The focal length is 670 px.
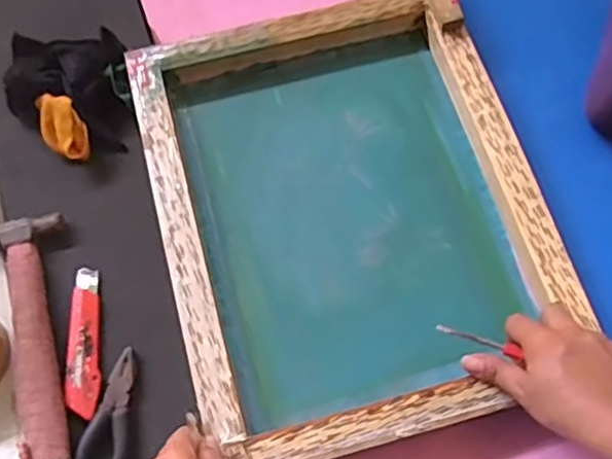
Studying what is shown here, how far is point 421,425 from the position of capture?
0.585 m

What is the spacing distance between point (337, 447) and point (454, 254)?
0.737 ft

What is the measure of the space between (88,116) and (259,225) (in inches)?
9.00

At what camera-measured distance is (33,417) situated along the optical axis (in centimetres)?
61.2

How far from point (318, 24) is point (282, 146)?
144mm

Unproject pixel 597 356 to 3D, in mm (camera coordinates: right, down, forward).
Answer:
(235, 103, 533)

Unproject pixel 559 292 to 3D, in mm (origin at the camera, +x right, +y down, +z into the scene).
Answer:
(239, 60, 625)

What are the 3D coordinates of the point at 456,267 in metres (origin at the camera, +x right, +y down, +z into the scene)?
(0.152, 0.038, 0.669)

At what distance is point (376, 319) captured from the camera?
0.658 m

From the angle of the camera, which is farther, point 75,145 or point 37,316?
point 75,145

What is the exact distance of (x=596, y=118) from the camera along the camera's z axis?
2.326 feet

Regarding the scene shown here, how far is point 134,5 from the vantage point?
0.813 m

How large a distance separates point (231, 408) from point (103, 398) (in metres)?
0.134

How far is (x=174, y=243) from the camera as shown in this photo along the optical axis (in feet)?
2.154

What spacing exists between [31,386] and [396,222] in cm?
38.8

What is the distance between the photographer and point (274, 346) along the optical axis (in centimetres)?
64.9

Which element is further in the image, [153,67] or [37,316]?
[153,67]

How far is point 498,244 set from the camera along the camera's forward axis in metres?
0.678

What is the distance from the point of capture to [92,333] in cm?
66.3

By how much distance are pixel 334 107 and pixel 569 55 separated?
0.844 feet
